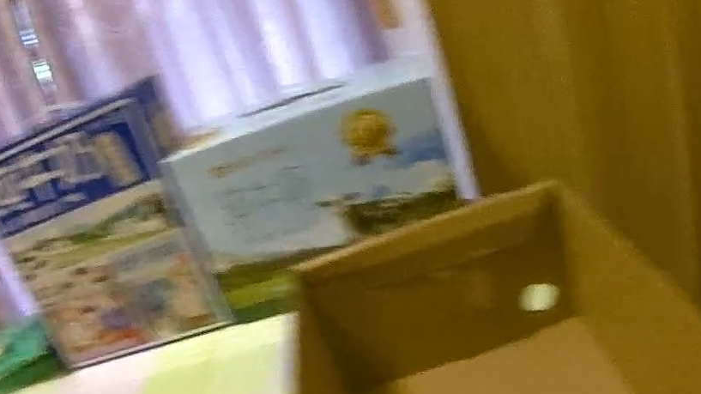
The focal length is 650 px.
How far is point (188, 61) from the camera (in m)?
1.485
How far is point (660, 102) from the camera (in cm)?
74.3
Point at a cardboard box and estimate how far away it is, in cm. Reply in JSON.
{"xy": [293, 182], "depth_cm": 62.4}
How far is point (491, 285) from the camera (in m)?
0.503
